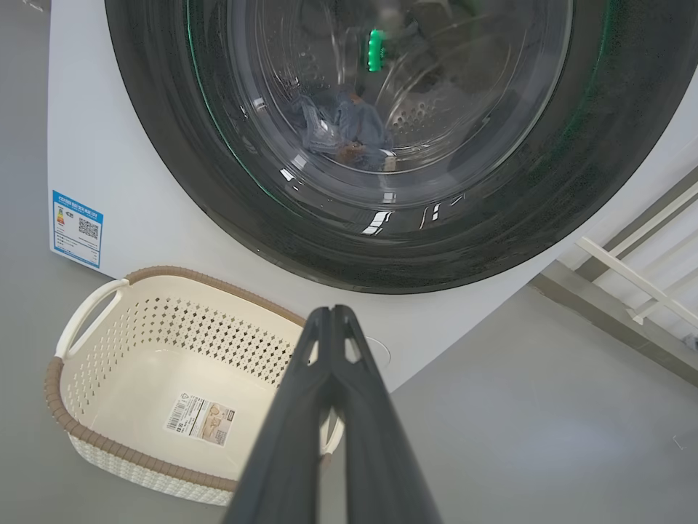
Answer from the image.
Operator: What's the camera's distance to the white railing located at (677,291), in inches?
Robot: 55.5
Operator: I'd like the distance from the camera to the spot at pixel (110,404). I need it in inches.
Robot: 16.3
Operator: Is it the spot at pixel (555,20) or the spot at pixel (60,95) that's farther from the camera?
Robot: spot at pixel (60,95)
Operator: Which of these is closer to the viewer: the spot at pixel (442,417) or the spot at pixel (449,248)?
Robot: spot at pixel (449,248)
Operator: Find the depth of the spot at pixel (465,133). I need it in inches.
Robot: 14.1
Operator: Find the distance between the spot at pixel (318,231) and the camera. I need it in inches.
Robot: 15.2
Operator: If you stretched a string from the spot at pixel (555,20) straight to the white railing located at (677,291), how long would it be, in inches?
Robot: 65.2
